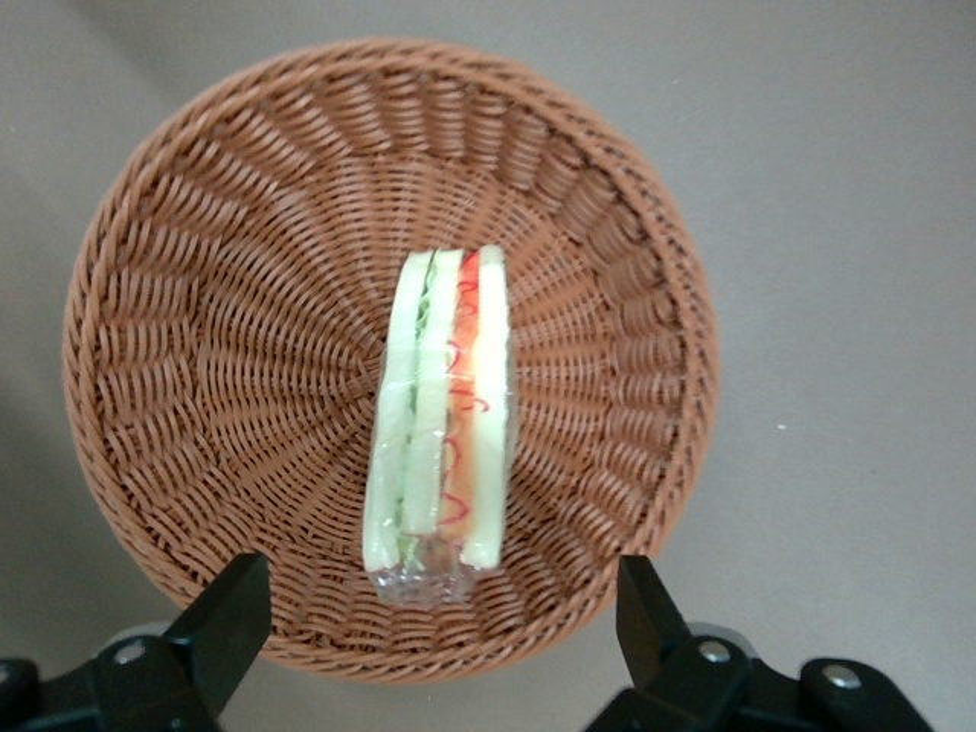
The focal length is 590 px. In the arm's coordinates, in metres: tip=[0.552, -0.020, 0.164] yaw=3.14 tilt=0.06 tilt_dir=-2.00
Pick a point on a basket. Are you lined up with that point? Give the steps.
Basket: pixel (200, 275)
Going straight down, the gripper lands at: (453, 512)
Error right in the picture: about -0.129 m
Error up in the picture: about 0.089 m
Picture right, in the arm's axes = (cos(yaw), sin(yaw)) = (cos(3.14), sin(3.14)) = (-1.000, 0.002)
Picture up, in the arm's axes = (-sin(yaw), cos(yaw)) = (-0.002, -1.000)
Move = error right * picture right + error up * picture up = -0.129 * (-1.000, 0.002) + 0.089 * (-0.002, -1.000) = (0.129, -0.089) m
Target = tip + move = (0.552, -0.020) + (0.129, -0.089) = (0.681, -0.109) m
Length of the move = sqrt(0.129^2 + (-0.089)^2) = 0.157 m
Lined up (within 0.02 m)? 0.157 >= 0.02, so no
